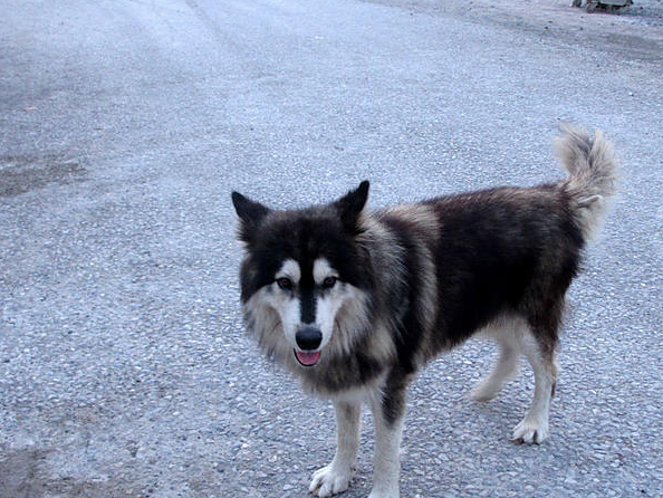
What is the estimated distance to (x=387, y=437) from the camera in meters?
3.08

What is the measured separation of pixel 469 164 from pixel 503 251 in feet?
12.4

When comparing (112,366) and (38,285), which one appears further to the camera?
(38,285)

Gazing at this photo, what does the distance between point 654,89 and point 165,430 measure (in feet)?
25.8

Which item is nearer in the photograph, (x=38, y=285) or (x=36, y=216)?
(x=38, y=285)

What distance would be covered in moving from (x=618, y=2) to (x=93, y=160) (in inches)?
458

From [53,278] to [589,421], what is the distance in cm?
360

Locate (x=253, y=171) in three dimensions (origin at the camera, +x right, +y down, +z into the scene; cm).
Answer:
(-71, -71, 711)

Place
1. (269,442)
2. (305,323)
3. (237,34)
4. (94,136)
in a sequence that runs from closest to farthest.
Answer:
(305,323), (269,442), (94,136), (237,34)

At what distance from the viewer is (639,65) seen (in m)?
10.6

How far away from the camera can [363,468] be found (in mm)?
3434

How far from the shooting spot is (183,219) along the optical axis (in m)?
6.15

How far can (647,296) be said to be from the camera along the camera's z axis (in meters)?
4.71

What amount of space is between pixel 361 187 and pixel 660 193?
4211 millimetres

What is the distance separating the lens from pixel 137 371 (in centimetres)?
416

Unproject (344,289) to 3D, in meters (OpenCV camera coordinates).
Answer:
(0.05, 0.15, 2.83)

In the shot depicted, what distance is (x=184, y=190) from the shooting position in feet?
22.2

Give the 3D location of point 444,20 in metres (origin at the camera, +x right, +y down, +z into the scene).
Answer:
(2.15, -4.31, 14.68)

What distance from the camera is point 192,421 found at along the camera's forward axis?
3.72 m

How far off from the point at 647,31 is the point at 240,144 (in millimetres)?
8508

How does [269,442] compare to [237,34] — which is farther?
[237,34]

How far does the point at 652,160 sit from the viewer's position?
6.98 meters

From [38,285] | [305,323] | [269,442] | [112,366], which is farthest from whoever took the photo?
[38,285]
